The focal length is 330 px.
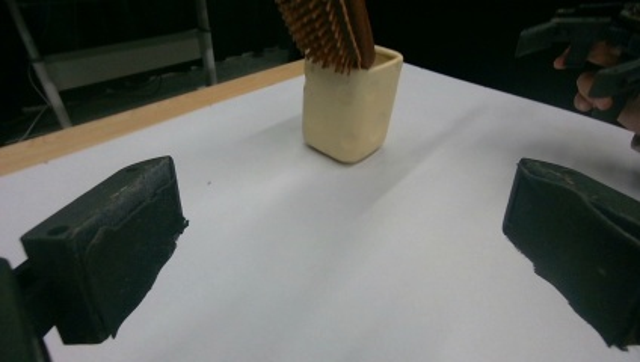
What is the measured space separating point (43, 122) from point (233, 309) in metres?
1.839

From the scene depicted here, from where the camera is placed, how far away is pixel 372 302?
0.236 metres

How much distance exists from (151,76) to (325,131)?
2.060m

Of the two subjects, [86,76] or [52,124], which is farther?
[52,124]

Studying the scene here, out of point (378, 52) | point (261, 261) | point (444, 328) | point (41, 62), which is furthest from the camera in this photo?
point (41, 62)

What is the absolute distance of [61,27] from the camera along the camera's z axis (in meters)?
1.528

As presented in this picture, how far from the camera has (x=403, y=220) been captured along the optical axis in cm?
30.6

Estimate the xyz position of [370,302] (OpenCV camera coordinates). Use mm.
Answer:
(36, 88, 236)

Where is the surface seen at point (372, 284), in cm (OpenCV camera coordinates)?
(3.9, 7.8, 24.9)

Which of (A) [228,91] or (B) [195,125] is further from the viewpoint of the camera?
(A) [228,91]

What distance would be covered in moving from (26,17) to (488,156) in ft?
5.316

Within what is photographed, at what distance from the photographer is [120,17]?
167.9 centimetres

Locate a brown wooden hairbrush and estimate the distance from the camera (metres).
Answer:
(329, 30), 0.278 metres

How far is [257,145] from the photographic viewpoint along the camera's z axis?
390mm

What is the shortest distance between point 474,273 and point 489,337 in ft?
0.173

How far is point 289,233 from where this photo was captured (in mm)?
283

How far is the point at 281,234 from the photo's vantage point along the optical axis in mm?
281

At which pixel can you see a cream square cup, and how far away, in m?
(349,106), 0.321 m

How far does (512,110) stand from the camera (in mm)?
521
